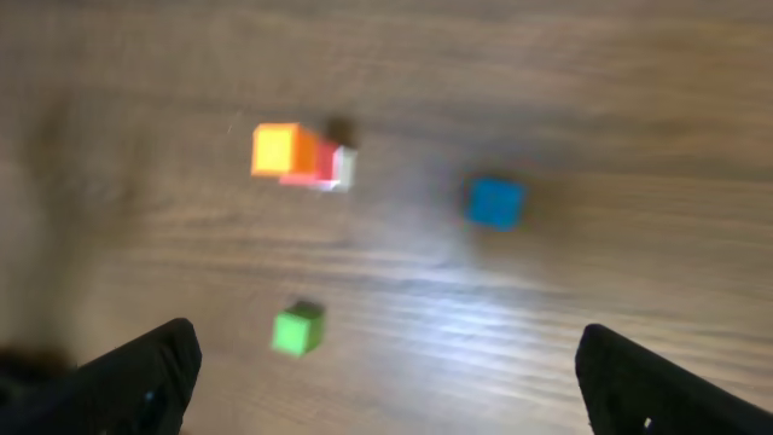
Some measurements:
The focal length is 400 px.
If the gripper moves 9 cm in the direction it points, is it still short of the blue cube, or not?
Yes

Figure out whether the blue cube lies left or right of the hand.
Right

